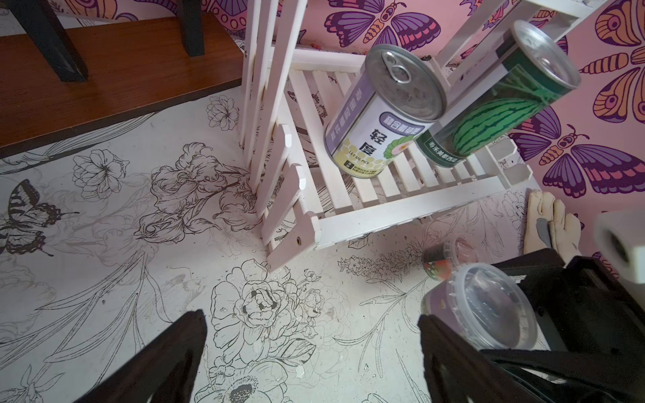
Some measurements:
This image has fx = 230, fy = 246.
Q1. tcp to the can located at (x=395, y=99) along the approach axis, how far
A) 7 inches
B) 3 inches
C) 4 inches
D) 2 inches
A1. C

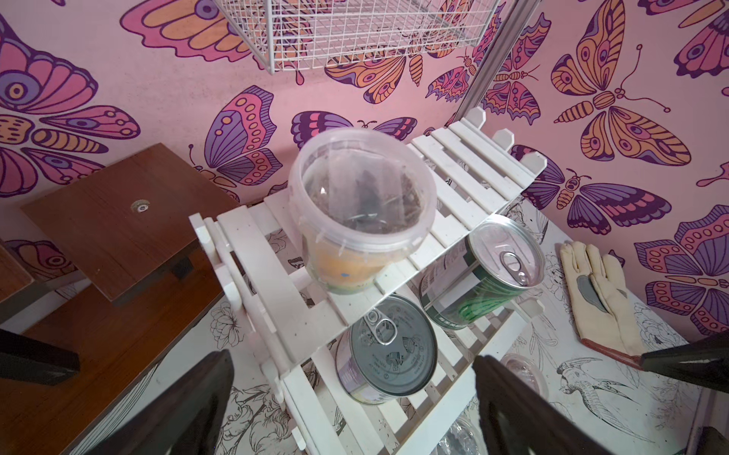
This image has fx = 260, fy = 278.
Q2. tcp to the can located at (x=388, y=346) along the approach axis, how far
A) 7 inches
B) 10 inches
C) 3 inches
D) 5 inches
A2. C

